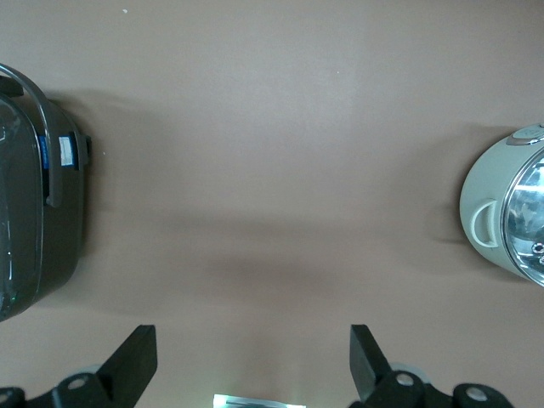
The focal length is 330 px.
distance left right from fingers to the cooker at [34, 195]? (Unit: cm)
32.8 cm left
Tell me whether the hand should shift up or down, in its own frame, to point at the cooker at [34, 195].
up
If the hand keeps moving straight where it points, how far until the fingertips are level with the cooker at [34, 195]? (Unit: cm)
approximately 30.0 cm
